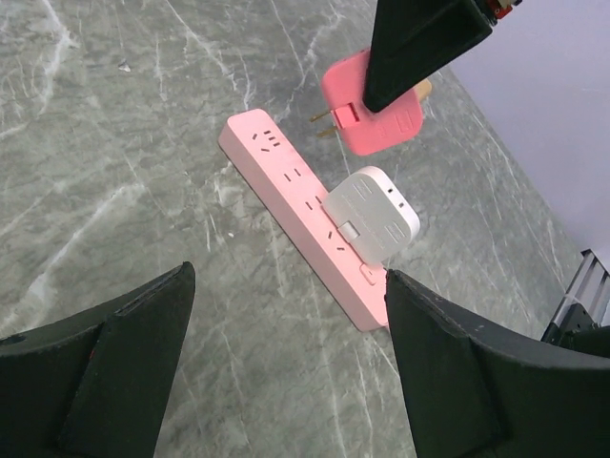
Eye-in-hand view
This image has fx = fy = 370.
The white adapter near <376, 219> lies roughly 0.13 m from the fingertips.
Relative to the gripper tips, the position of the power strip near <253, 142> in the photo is higher.
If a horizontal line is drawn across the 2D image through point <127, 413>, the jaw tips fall above it.
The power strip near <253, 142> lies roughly 0.17 m from the fingertips.
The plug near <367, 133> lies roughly 0.14 m from the fingertips.
